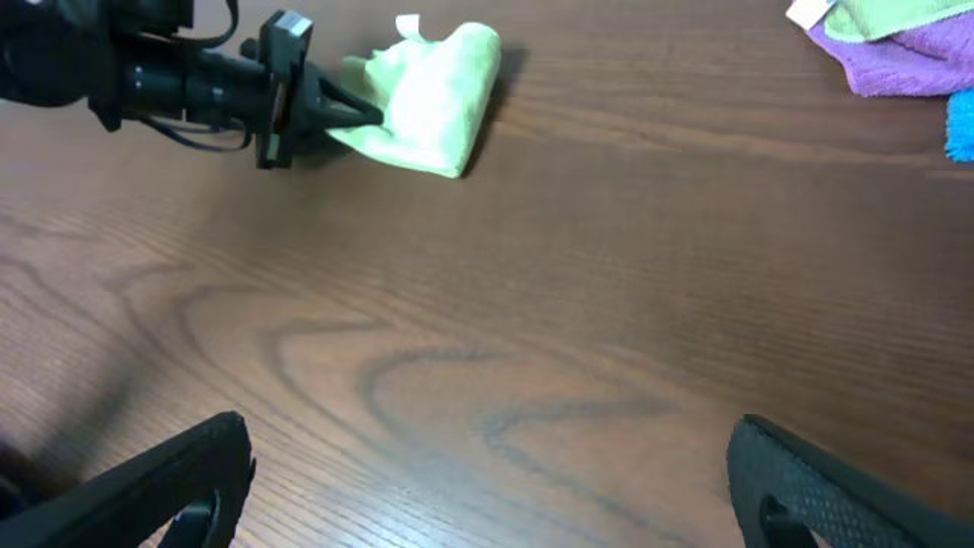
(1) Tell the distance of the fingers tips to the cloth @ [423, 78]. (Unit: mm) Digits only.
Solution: 371
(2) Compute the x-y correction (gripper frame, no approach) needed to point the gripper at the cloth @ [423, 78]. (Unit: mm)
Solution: 51 to the left, then 48 up
